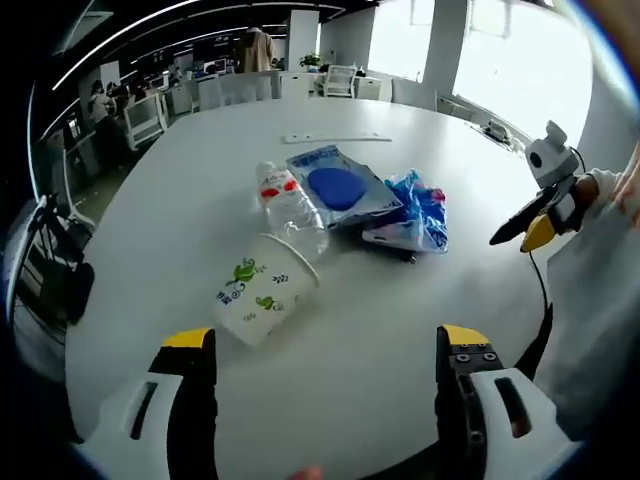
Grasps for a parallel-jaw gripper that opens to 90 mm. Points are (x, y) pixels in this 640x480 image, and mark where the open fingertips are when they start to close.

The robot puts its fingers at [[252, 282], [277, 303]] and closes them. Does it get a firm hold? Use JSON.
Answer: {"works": false, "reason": "too_narrow"}

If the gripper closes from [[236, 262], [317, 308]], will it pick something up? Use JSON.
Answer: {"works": true}

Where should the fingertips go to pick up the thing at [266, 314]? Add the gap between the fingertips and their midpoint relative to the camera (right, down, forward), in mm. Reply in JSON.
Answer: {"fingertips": [[233, 264], [304, 324]], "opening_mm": 88, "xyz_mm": [-53, 46, 170]}

